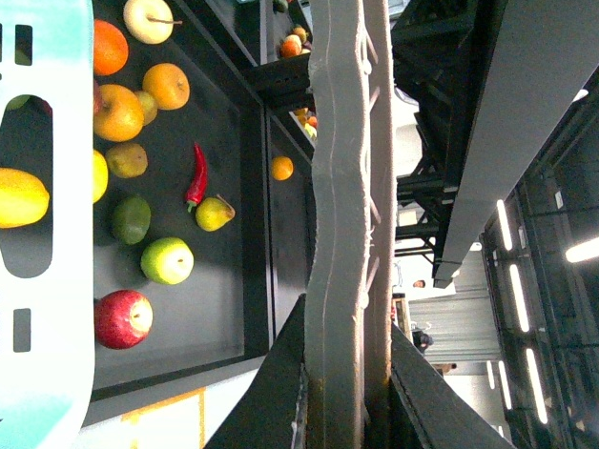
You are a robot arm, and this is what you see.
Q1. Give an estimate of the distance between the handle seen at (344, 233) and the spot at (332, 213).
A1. 0.4 cm

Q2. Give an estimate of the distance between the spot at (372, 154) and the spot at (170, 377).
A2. 63.8 cm

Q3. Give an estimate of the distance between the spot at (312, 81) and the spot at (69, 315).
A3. 20.8 cm

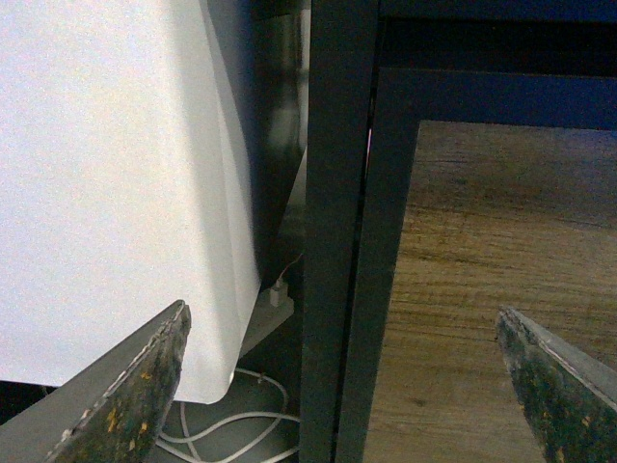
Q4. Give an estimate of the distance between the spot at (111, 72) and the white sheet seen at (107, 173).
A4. 5.5 cm

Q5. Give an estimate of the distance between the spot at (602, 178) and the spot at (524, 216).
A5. 4.7 cm

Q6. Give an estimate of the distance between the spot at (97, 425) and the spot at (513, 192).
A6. 24.9 cm

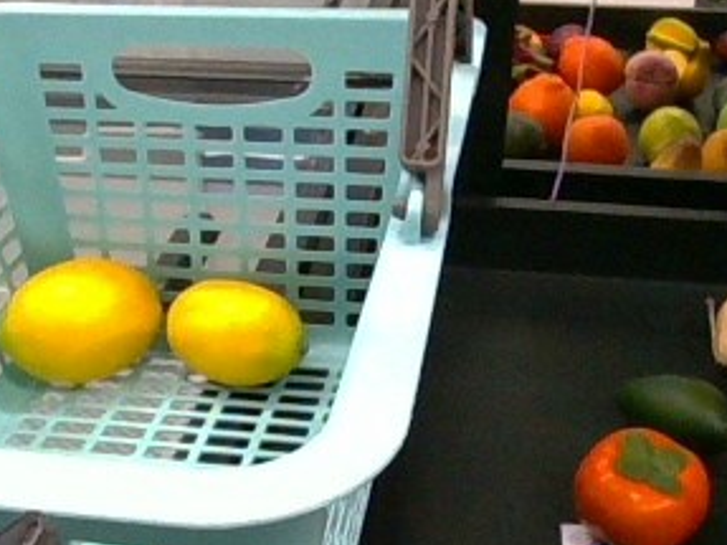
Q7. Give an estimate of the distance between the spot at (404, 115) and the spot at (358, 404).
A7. 10.2 cm

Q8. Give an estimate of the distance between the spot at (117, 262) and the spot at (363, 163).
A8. 14.9 cm

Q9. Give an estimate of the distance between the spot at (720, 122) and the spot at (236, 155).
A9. 92.0 cm

